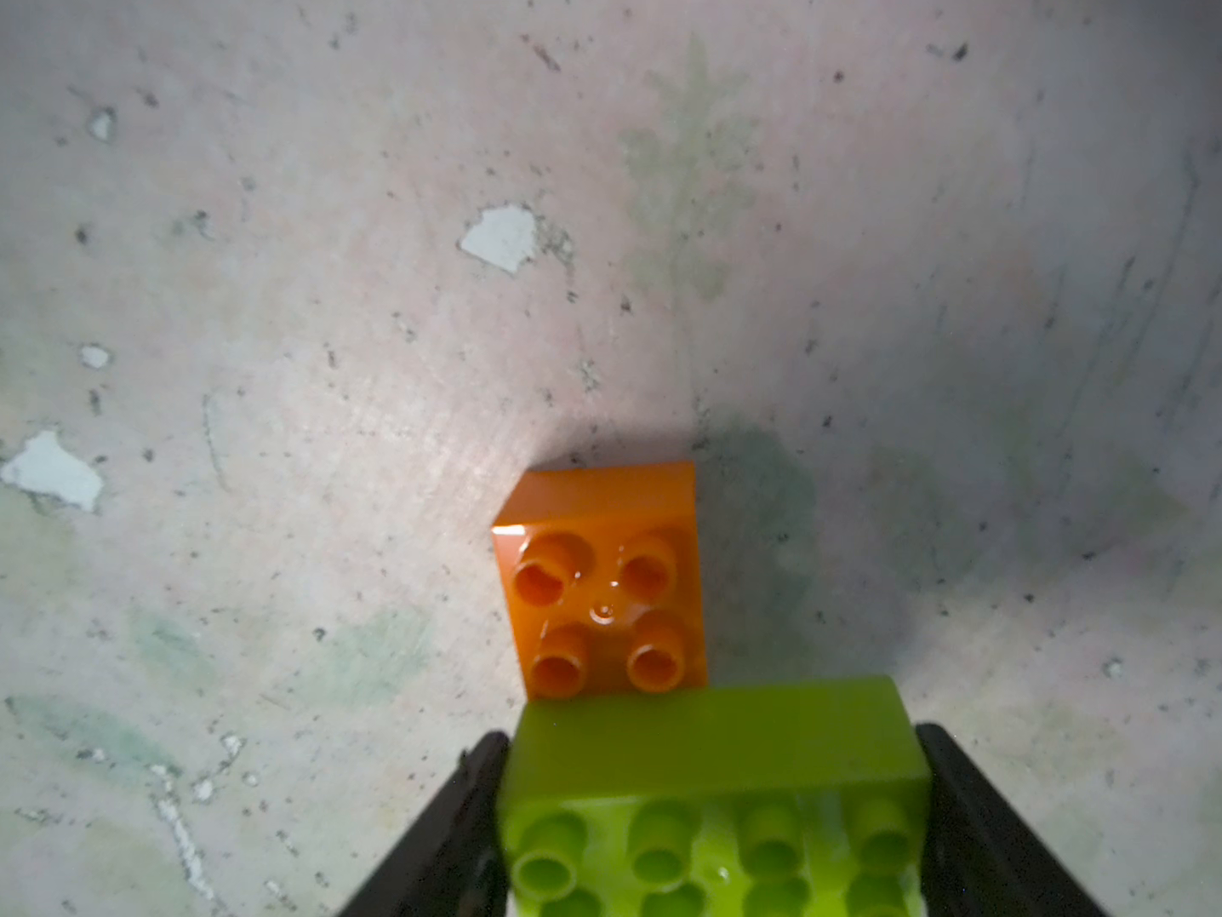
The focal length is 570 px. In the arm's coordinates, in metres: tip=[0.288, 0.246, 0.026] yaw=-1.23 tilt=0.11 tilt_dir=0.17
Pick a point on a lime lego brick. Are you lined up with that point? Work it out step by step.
Lime lego brick: pixel (715, 779)
Where the gripper would land: (701, 748)
Offset right in the image ≈ 0.001 m
Offset up in the image ≈ 0.015 m, ignoring height (the point only appears below the landing spot because of the viewpoint)
Image right, in the arm's axes = (cos(yaw), sin(yaw)) = (cos(-1.23), sin(-1.23)) = (0.334, -0.942)
Image up, in the arm's axes = (-sin(yaw), cos(yaw)) = (0.942, 0.334)
Move = offset right · image right + offset up · image up = 0.001 · (0.334, -0.942) + 0.015 · (0.942, 0.334) = (0.014, 0.004) m
Target = tip + move = (0.288, 0.246) + (0.014, 0.004) = (0.302, 0.250) m
Length of the move = √(0.014² + 0.004²) = 0.015 m
Lined up (within 0.02 m)? 0.015 < 0.02, so yes
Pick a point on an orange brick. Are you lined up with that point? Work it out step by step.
Orange brick: pixel (604, 594)
Where the gripper would land: (701, 748)
Offset right in the image ≈ -0.014 m
Offset up in the image ≈ 0.032 m
Image right, in the arm's axes = (cos(yaw), sin(yaw)) = (cos(-1.23), sin(-1.23)) = (0.334, -0.942)
Image up, in the arm's axes = (-sin(yaw), cos(yaw)) = (0.942, 0.334)
Move = offset right · image right + offset up · image up = -0.014 · (0.334, -0.942) + 0.032 · (0.942, 0.334) = (0.025, 0.024) m
Target = tip + move = (0.288, 0.246) + (0.025, 0.024) = (0.313, 0.270) m
Length of the move = √(0.025² + 0.024²) = 0.035 m
Lined up (within 0.02 m)? 0.035 ≥ 0.02, so no
